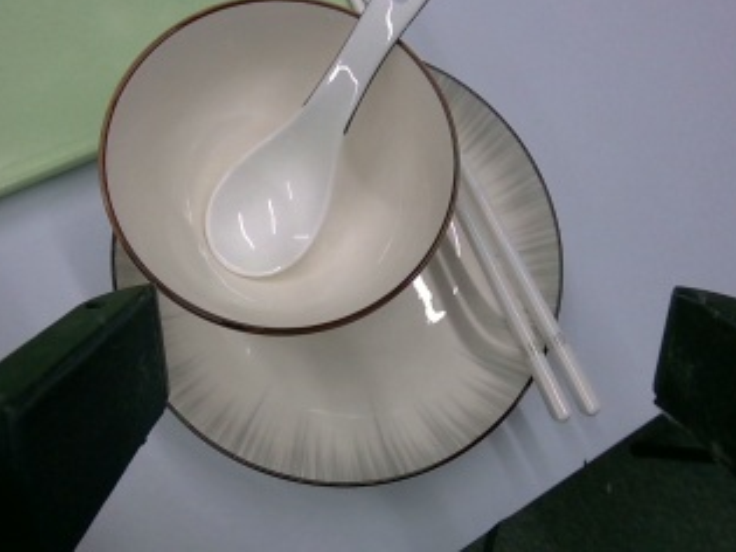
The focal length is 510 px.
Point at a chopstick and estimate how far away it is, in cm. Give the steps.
Location: (475, 211)
Edge pixels: (501, 305), (537, 287)
Size in pixels = √((537 − 501)² + (305 − 287)²) = 40 px
Real size ≈ 1.7 cm
Depth = focal length × real size / size in pixels = 510 × 1.7 / 40 = 21.7 cm
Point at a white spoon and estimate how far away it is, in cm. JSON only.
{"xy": [272, 195], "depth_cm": 20.0}
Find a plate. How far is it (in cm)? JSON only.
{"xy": [353, 405], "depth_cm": 21.5}
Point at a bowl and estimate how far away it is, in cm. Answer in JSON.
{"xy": [223, 76], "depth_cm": 19.0}
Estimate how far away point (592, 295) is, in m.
0.25
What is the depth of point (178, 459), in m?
0.21
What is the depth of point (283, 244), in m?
0.20
